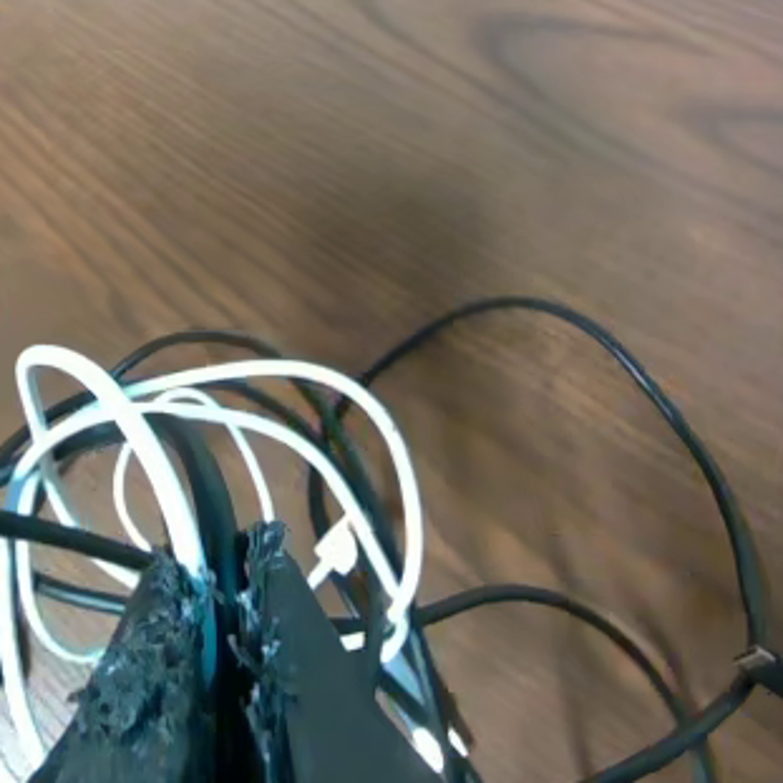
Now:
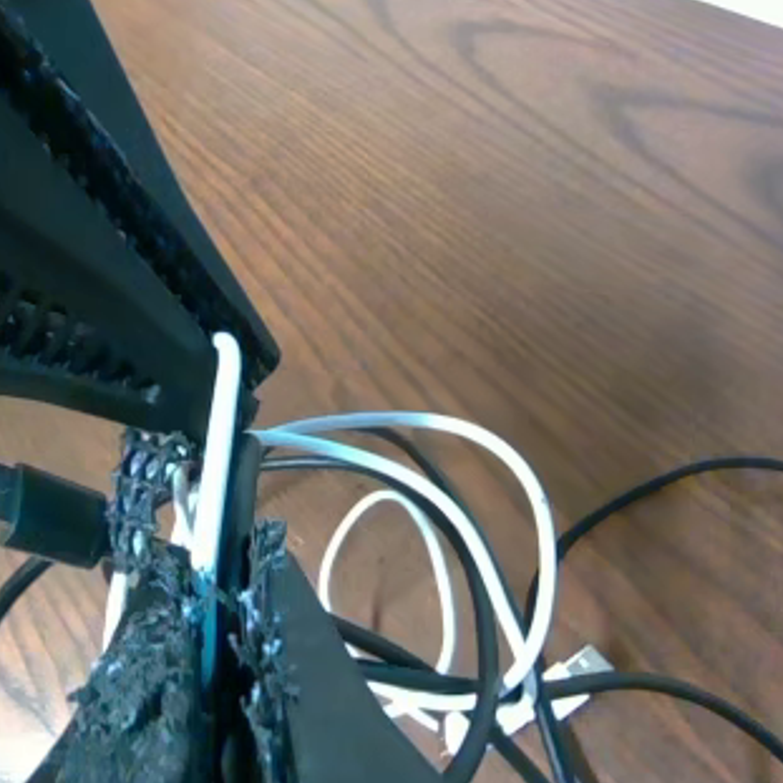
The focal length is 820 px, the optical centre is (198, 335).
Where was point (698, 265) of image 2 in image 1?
[439, 128]
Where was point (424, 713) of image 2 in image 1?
hidden
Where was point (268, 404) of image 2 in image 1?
[44, 320]
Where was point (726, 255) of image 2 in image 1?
[462, 116]
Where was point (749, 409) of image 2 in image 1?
[490, 258]
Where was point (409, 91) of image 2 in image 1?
out of view
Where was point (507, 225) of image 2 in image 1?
[263, 109]
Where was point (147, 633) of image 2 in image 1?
on the gripper
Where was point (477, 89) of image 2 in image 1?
out of view
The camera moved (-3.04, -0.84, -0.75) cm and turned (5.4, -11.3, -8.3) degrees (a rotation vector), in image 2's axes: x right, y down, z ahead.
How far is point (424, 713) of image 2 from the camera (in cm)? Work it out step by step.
Same point in image 1: hidden, so can't triangulate
Estimated depth ~ 29.3 cm
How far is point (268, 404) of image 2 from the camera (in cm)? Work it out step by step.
Same point in image 1: (44, 320)
Lens distortion: small
Without the rotation = (44, 320) rotated by (-5.4, 11.3, 8.3) degrees = (205, 387)
Shift in x = 205 - 268 = -63 px
Pixels from centre = 205 - 198 = 7 px
Depth = (focal length * move right - pixels from centre * move ahead) / shift = (820 * (-3.04) - 7 * (-0.75)) / (-63) = (-2492.8 - (-5.25)) / (-63) = -2487.55 / (-63) = 39.5 cm
